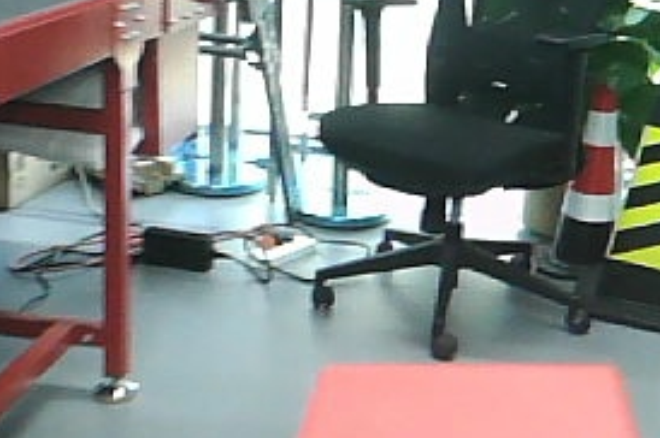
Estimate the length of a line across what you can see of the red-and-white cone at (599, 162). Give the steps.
Real size ≈ 47.1 cm
Edge pixels: (577, 264), (615, 92)
Size in the image = √((615 - 577)² + (264 - 92)²) = 176 px
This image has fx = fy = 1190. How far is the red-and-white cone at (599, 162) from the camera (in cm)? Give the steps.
Distance = focal length · real size / size in the image = 1190 · 47.1 / 176 = 318.5 cm
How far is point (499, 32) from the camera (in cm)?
286.0
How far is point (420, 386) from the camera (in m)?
0.115
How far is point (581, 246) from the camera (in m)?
3.181
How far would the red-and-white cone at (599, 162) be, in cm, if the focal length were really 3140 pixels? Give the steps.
Distance = focal length · real size / size in the image = 3140 · 47.1 / 176 = 840.3 cm
